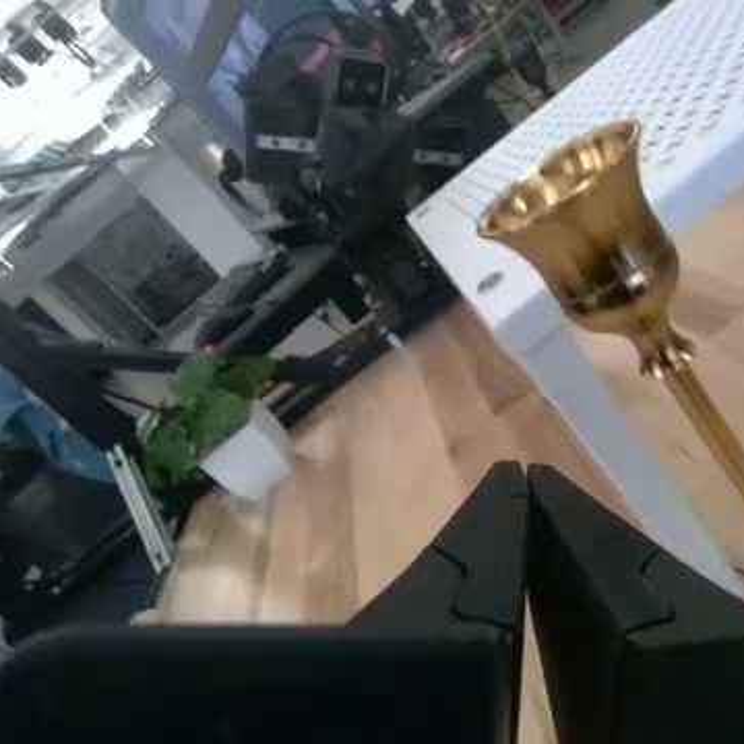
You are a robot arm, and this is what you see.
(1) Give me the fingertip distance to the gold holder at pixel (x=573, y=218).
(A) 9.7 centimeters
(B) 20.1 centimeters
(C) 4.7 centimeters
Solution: C
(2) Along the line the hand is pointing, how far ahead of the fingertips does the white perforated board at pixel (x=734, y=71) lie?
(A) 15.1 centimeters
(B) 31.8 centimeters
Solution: A
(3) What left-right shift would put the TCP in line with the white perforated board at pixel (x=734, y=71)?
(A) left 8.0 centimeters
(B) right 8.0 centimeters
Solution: B
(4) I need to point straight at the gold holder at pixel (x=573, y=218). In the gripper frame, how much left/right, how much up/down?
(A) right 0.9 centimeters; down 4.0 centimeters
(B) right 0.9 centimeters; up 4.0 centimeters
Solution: B
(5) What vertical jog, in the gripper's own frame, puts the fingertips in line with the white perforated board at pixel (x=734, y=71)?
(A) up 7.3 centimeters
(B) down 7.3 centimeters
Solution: A
